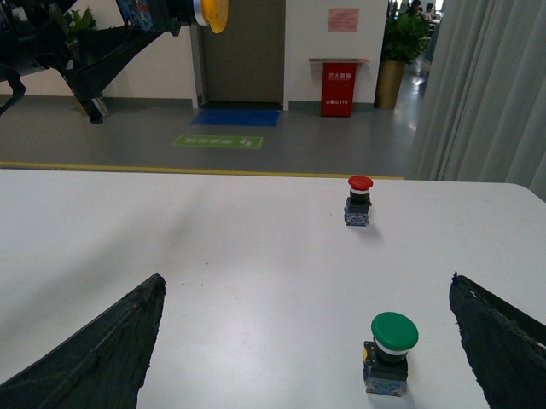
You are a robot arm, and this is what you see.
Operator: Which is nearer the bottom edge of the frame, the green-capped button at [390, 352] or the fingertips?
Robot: The green-capped button at [390, 352] is closer to the bottom edge than the fingertips.
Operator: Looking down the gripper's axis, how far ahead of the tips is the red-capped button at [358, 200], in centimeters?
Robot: 38.4 cm ahead.
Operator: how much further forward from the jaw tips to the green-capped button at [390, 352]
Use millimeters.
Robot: Approximately 100 mm.
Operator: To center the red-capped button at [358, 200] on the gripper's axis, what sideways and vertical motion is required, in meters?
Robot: The sideways and vertical offset from the gripper's axis to the red-capped button at [358, 200] is 0.122 m right and 0.182 m down.
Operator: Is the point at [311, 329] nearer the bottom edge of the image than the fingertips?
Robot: Yes.
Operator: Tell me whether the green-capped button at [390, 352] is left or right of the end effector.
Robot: Should be right.
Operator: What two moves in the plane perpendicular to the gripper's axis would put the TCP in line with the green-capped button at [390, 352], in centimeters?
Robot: To center the green-capped button at [390, 352] on the tool axis, the gripper moves 8.5 cm right and 16.5 cm down.
